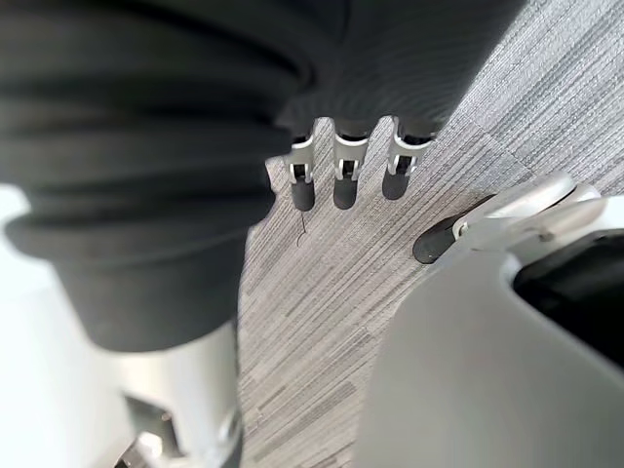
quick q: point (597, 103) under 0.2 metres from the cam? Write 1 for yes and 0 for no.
0
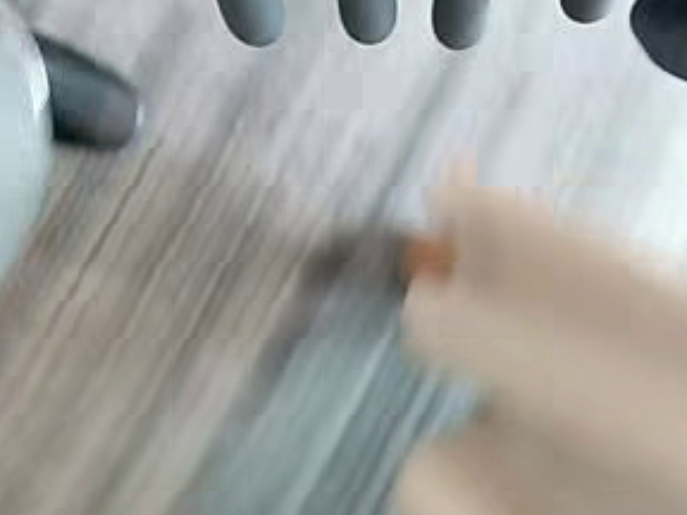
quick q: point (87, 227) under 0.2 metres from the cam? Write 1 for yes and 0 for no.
0
